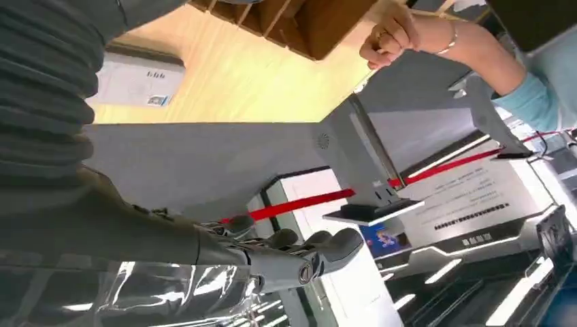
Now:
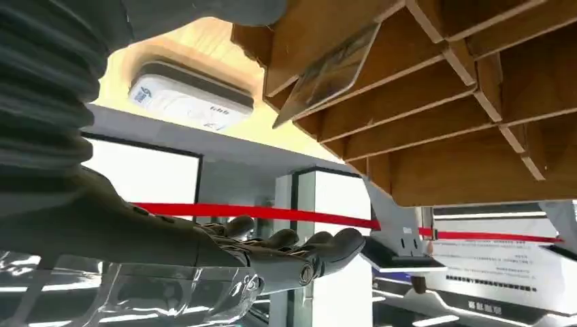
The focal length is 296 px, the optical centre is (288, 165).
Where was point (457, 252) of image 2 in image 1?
[435, 202]
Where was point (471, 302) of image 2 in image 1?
[464, 240]
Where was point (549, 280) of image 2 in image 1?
[513, 189]
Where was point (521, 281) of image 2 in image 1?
[494, 202]
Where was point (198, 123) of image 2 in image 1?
[141, 102]
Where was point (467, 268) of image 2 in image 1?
[448, 212]
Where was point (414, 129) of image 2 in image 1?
out of view
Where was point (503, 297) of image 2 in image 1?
[487, 223]
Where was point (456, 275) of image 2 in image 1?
[442, 222]
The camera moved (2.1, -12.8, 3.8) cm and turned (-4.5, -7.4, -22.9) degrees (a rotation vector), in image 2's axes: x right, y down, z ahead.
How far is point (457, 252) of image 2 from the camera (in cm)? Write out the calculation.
Same point in image 1: (435, 202)
Lens distortion: small
With the camera's turn undone = (435, 202) rotated by (4.5, 7.4, 22.9) degrees = (459, 246)
Shift in y = 246 - 252 = -6 px, too small to triangulate
Depth by eye: about 609.6 cm
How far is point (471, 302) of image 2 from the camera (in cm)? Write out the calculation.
Same point in image 1: (464, 240)
Lens distortion: small
With the camera's turn undone = (464, 240) rotated by (4.5, 7.4, 22.9) degrees = (471, 295)
Shift in y = 295 - 302 = -7 px, too small to triangulate
Depth by eye: about 563.7 cm
